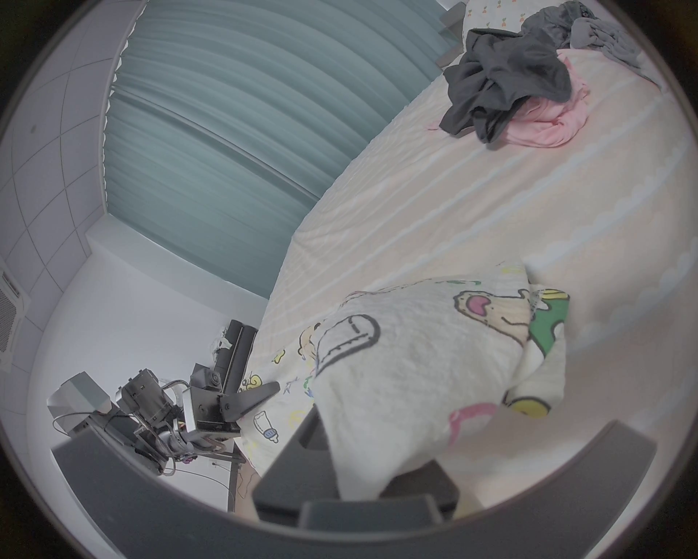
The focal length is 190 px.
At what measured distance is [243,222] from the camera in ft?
5.26

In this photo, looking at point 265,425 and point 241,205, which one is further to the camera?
point 241,205

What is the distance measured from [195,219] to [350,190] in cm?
177.9

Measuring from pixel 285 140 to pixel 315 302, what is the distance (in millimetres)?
1273

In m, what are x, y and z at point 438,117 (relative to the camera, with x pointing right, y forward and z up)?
(0.248, 0.385, 0.447)

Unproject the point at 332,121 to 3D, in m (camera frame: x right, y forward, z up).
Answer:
(-0.107, 1.026, 1.055)

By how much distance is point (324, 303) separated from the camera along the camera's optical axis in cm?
44.2

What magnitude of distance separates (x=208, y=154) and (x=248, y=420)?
1797 millimetres

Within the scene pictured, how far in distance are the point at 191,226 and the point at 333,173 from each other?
158.8 centimetres

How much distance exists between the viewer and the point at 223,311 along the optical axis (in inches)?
79.80

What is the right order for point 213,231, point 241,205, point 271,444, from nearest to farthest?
point 271,444 → point 241,205 → point 213,231

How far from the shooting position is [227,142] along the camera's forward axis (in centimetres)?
105.8

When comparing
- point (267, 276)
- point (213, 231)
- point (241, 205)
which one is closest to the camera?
point (241, 205)

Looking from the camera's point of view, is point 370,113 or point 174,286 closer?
point 370,113

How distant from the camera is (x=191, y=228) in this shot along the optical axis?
160.3cm

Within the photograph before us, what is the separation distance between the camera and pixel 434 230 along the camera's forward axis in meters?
0.25

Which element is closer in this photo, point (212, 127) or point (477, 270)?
point (477, 270)

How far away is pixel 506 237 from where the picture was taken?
0.517 ft

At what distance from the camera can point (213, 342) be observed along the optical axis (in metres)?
1.88

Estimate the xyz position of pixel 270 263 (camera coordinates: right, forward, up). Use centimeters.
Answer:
(-86.6, 199.1, 18.3)

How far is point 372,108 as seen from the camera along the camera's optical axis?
0.95 metres

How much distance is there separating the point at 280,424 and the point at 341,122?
1.48 meters

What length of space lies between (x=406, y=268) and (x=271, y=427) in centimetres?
25.6
